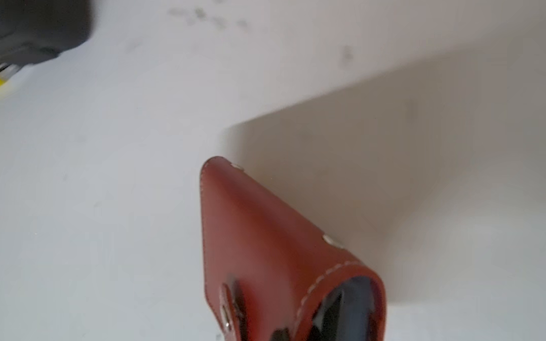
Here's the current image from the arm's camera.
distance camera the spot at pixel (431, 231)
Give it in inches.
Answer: Roughly 5.9 inches.
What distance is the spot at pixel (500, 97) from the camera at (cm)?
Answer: Roughly 13.9 centimeters.
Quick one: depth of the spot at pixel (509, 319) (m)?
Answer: Roughly 0.140 meters.
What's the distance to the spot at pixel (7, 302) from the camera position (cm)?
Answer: Roughly 26.1 centimeters.
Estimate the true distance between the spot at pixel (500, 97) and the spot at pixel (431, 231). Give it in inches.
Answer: Roughly 2.4 inches.
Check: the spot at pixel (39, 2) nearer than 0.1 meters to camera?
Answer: Nope.
